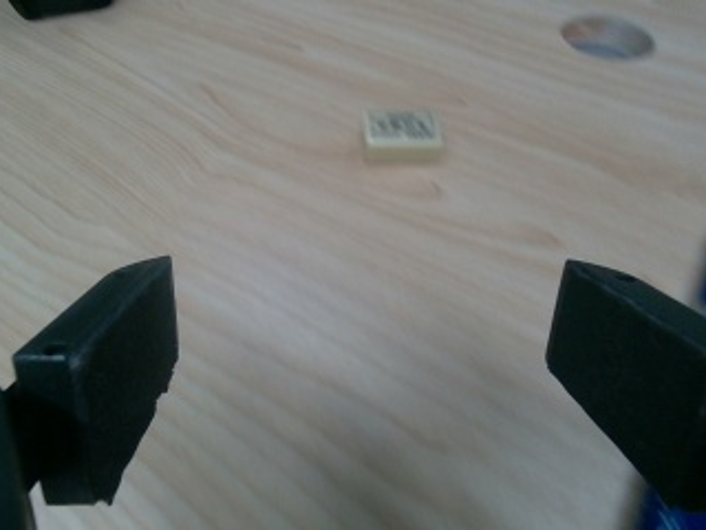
depth order pixel (660, 471) vs pixel (424, 199) - farther: pixel (424, 199)
distance camera to pixel (54, 78): 24.8 centimeters
pixel (477, 387) camera range: 15.5 centimeters
range to pixel (616, 206): 20.4 centimeters
viewer distance to pixel (702, 120): 24.1 centimeters
depth reading for pixel (563, 118): 23.9 centimeters
